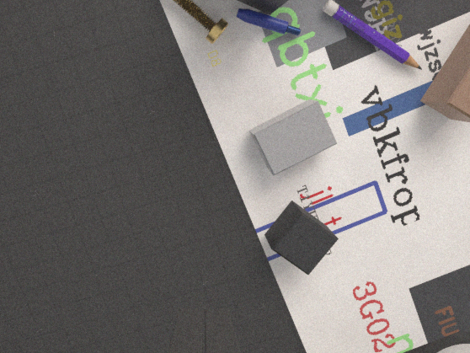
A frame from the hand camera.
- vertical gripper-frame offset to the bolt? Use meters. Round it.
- up by 0.14 m
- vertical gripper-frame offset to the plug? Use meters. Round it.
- up by 0.13 m
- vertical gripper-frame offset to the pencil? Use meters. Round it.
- up by 0.12 m
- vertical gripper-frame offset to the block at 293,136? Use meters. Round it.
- up by 0.05 m
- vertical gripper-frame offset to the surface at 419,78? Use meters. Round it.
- up by 0.09 m
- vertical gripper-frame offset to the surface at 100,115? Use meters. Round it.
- up by 0.06 m
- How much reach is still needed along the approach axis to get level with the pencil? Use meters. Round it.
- about 0.22 m
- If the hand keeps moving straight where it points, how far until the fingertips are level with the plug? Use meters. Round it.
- about 0.22 m
